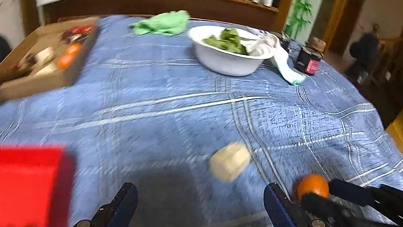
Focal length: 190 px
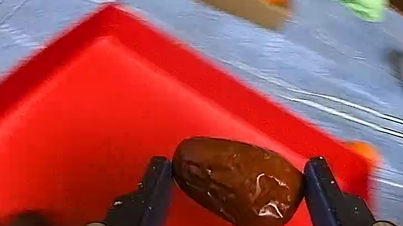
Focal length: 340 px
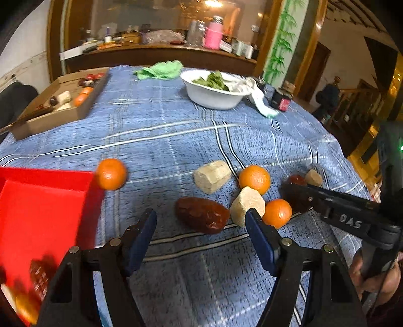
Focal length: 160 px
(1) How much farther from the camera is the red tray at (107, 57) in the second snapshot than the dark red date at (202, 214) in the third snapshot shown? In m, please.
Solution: 0.114
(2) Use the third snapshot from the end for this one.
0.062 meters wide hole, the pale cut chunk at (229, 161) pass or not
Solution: yes
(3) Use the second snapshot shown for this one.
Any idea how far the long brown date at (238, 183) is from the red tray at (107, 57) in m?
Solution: 0.166
